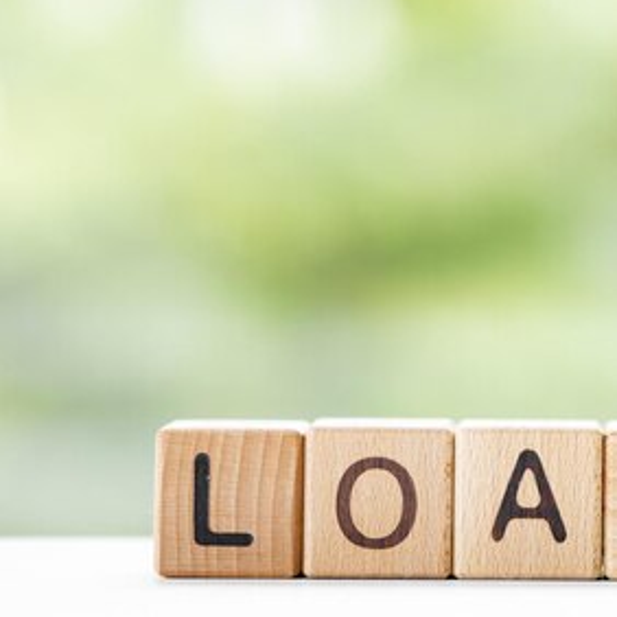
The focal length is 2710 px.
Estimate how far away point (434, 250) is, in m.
0.626
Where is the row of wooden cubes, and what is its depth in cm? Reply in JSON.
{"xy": [453, 499], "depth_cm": 54.6}
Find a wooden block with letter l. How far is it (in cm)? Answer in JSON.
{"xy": [228, 499], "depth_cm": 54.6}
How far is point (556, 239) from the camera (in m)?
0.626
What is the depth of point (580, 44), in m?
0.632
